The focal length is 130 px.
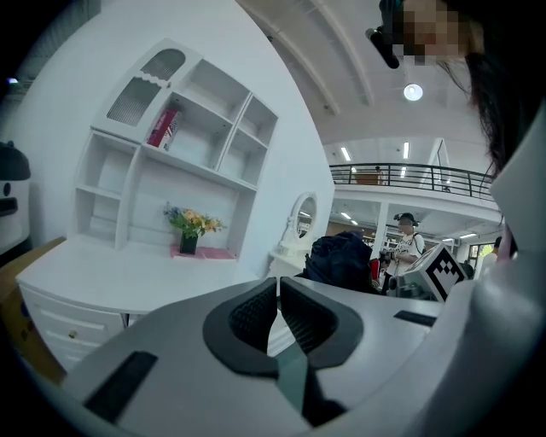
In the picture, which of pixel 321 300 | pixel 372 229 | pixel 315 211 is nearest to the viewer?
pixel 321 300

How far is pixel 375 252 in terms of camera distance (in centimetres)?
293.0

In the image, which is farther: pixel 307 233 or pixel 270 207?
pixel 307 233

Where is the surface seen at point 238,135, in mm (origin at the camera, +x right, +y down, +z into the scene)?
(-236, -539, 747)

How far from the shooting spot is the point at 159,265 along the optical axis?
459 millimetres

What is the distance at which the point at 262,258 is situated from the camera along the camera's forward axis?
1.309 m

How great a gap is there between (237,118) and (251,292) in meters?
0.899

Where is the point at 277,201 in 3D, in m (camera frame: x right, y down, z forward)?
(0.034, -0.169, 1.321)

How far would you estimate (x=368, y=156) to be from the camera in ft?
13.879

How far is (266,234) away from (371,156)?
5570 millimetres

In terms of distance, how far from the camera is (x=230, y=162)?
919 mm

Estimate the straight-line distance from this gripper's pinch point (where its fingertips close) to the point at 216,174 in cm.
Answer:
71.4

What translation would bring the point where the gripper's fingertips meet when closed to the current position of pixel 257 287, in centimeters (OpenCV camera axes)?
(-2.1, -0.2, -2.3)

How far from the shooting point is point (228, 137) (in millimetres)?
653

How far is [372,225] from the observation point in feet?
14.816

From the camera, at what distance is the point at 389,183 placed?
308.4 cm

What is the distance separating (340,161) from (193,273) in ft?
19.740

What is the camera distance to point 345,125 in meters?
4.013

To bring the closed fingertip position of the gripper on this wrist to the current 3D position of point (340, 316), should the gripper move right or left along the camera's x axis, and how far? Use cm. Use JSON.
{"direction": "right", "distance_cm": 2.5}

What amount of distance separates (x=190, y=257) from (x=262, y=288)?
29.37 inches

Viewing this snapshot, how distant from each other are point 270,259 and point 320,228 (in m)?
1.152

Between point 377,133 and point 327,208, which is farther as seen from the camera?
point 377,133

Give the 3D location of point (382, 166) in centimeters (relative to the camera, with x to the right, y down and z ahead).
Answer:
(371.0, -173.3, 348.8)

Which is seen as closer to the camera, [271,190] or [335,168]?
[271,190]

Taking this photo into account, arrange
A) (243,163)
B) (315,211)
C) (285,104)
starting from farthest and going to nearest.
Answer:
(315,211) > (285,104) > (243,163)

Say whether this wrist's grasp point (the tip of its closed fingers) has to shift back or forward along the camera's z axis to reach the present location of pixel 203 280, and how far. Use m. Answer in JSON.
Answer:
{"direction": "forward", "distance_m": 0.393}

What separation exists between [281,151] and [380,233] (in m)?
3.500
